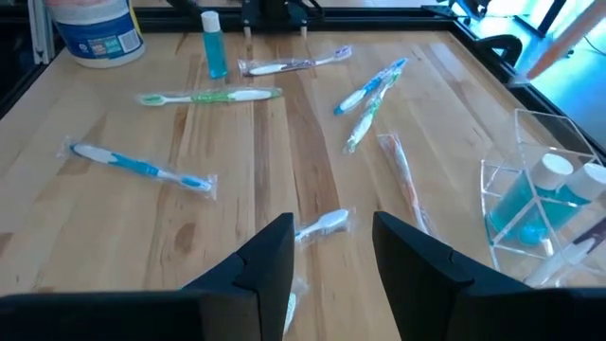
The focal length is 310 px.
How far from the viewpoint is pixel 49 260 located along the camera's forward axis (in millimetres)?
262

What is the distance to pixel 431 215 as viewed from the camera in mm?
313

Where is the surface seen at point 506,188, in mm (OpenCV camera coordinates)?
(224, 22, 344)

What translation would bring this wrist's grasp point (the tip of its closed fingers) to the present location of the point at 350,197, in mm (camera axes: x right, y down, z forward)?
(34, 11, 216)

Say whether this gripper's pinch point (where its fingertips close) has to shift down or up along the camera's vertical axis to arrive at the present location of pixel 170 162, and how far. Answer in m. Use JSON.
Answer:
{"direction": "up", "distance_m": 0.027}

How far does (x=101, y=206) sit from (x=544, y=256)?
0.433 m

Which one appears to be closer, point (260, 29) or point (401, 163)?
point (401, 163)

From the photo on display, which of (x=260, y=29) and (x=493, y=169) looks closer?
(x=493, y=169)

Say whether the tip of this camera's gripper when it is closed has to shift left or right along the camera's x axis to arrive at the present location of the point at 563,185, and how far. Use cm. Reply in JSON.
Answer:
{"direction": "right", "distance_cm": 19.7}

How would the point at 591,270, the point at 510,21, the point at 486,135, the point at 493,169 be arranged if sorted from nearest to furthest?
the point at 591,270 → the point at 493,169 → the point at 486,135 → the point at 510,21

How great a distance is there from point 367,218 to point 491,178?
164 mm

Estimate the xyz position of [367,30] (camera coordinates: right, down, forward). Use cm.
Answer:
(11.7, -27.7, 60.6)

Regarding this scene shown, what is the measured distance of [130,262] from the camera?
26.5 cm

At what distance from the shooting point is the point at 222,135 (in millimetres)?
381

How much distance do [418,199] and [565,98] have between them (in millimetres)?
2263

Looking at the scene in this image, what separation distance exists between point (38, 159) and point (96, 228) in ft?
0.435

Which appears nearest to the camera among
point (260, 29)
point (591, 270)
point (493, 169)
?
point (591, 270)

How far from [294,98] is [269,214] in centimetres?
20.1

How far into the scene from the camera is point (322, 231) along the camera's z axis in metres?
0.286

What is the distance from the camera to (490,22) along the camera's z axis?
274.9 centimetres

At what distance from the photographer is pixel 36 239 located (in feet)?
0.901

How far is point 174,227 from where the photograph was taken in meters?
0.291

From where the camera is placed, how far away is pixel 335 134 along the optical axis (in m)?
0.393

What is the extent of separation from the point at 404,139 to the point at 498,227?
0.149 meters

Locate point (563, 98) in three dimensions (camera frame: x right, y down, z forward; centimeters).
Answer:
(163.3, -46.0, 193.7)

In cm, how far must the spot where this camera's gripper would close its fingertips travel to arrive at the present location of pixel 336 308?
16.8

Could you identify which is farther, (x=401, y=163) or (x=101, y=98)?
(x=101, y=98)
